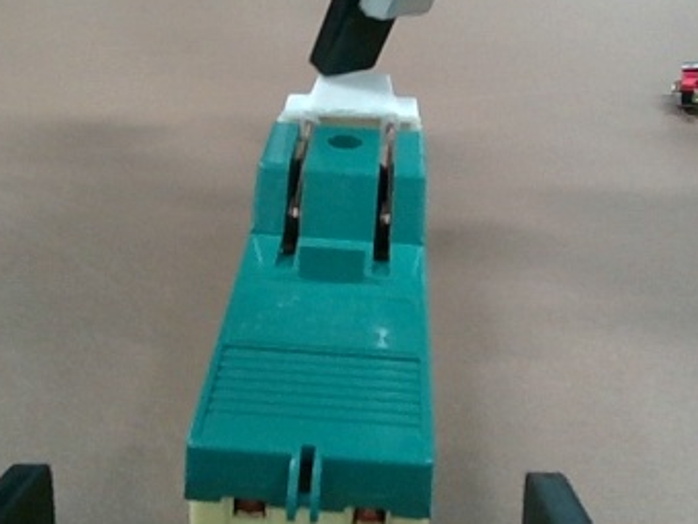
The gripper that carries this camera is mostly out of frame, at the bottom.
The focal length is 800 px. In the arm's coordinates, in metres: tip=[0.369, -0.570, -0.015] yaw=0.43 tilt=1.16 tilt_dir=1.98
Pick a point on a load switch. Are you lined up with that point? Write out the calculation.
Load switch: at (313, 370)
Spot straight below the gripper: (289, 515)
Offset right in the image ≈ 0.004 m
Offset up in the image ≈ 0.002 m
Image right, in the arm's axes = (cos(yaw), sin(yaw)) = (cos(0.43), sin(0.43)) = (0.909, 0.417)
Image up, in the arm's axes = (-sin(yaw), cos(yaw)) = (-0.417, 0.909)
Move = offset right * image right + offset up * image up = 0.004 * (0.909, 0.417) + 0.002 * (-0.417, 0.909) = (0.003, 0.003) m
Goal = tip + move = (0.369, -0.570) + (0.003, 0.003) = (0.372, -0.567) m
Distance to move = sqrt(0.003^2 + 0.003^2) = 0.004 m
Lined up (within 0.02 m)? 0.004 < 0.02, so yes
